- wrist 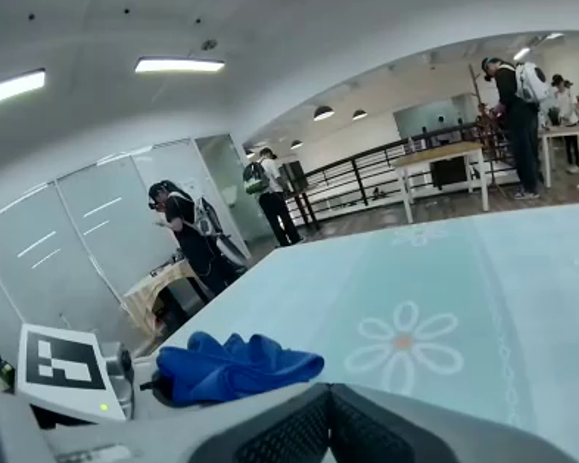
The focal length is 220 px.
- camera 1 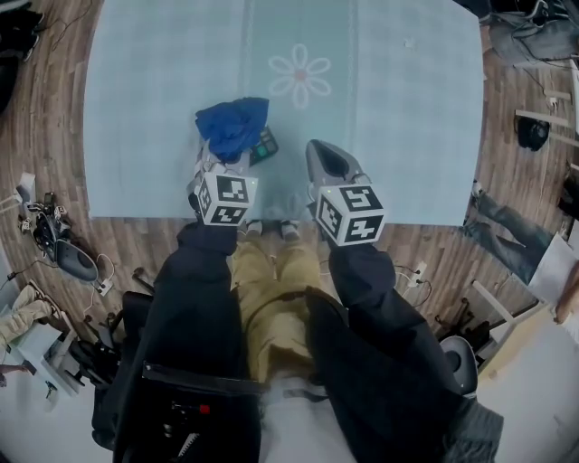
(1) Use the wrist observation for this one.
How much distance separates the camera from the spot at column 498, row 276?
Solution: The spot at column 498, row 276 sits about 26.0 centimetres away.
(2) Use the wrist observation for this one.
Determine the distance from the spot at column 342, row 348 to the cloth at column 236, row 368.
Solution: About 17.5 centimetres.
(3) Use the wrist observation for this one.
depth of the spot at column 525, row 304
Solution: 18.7 centimetres, roughly.
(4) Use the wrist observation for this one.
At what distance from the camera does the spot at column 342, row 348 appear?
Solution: It's about 28.3 centimetres away.
